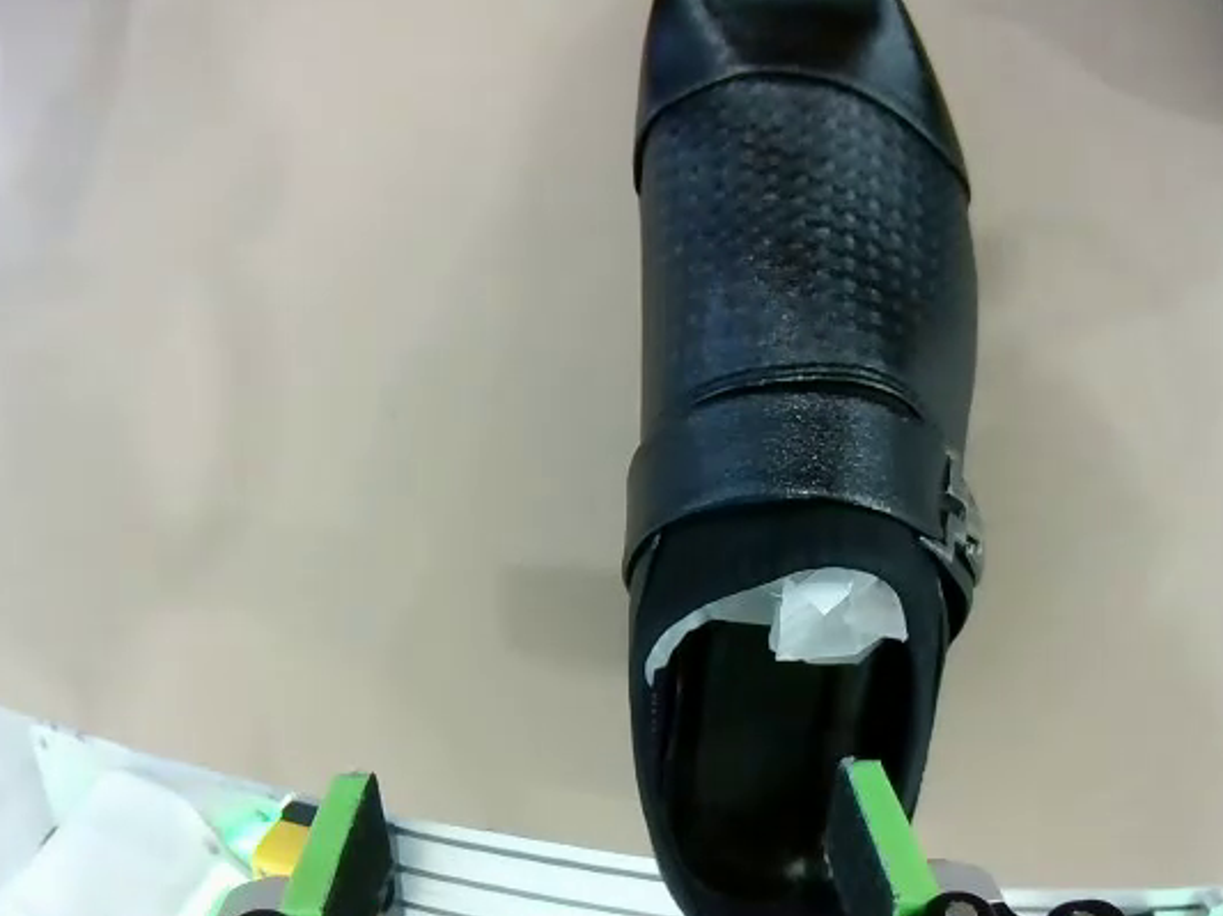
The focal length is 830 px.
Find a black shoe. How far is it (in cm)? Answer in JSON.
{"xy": [804, 187], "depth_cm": 16.2}
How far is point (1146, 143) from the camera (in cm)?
18.2
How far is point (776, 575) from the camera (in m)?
0.144
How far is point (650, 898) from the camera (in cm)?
45.9
